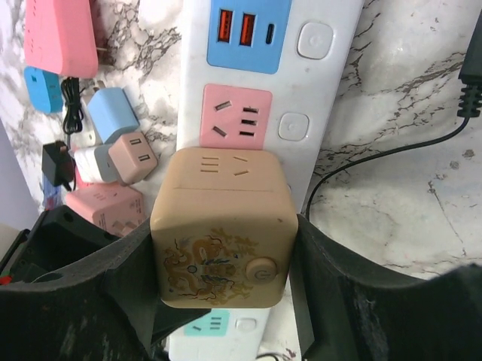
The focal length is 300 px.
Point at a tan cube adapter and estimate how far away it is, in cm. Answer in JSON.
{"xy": [224, 221], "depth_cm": 10.7}
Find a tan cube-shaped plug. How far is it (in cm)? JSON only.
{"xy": [134, 161], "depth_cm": 27.9}
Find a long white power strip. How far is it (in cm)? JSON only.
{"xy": [263, 62], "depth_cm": 13.5}
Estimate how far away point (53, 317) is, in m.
0.058
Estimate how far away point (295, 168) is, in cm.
16.1
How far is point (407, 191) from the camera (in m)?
0.163
